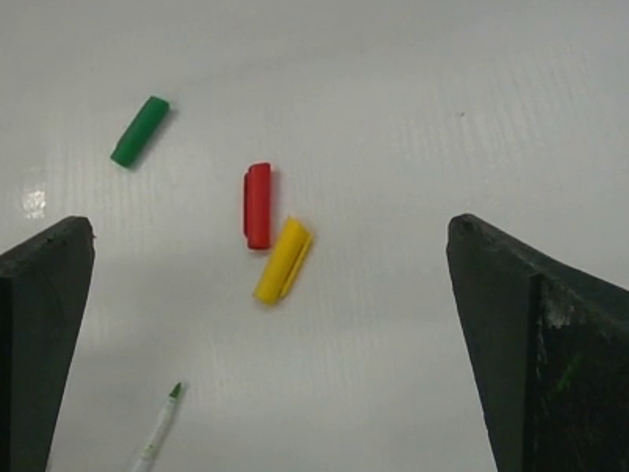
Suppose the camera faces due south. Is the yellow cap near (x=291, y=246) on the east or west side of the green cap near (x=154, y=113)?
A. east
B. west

B. west

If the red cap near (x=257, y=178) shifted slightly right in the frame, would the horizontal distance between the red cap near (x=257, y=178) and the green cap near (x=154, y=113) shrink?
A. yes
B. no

B. no

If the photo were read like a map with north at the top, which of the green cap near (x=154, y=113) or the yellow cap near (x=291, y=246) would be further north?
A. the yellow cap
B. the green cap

B. the green cap

